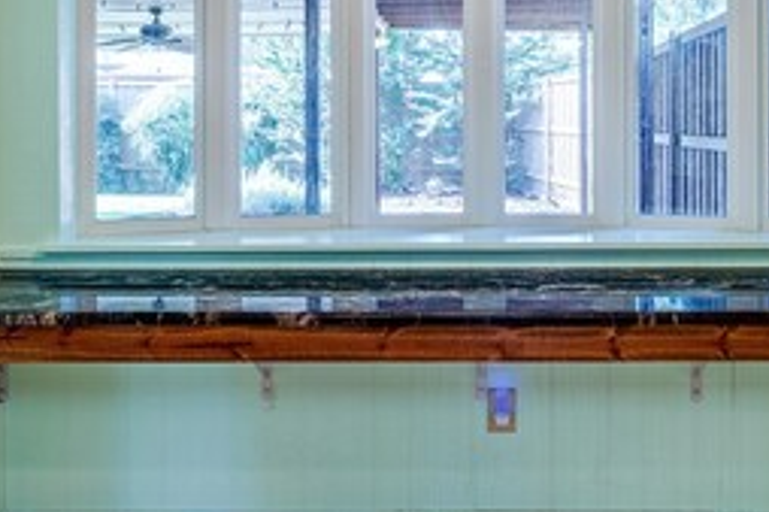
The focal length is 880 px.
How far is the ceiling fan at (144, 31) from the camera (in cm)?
268.0
